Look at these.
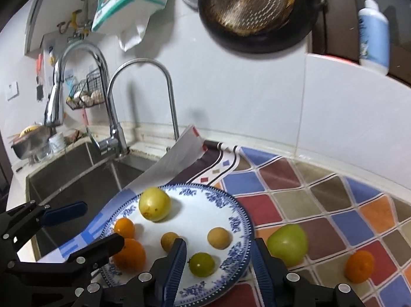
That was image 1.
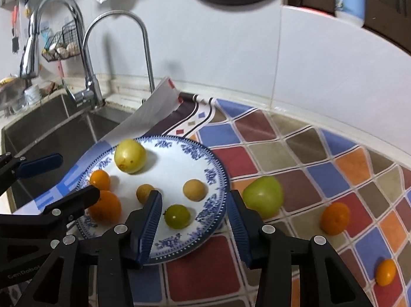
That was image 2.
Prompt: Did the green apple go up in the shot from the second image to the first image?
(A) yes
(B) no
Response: B

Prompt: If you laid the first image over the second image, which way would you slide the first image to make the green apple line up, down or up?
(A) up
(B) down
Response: A

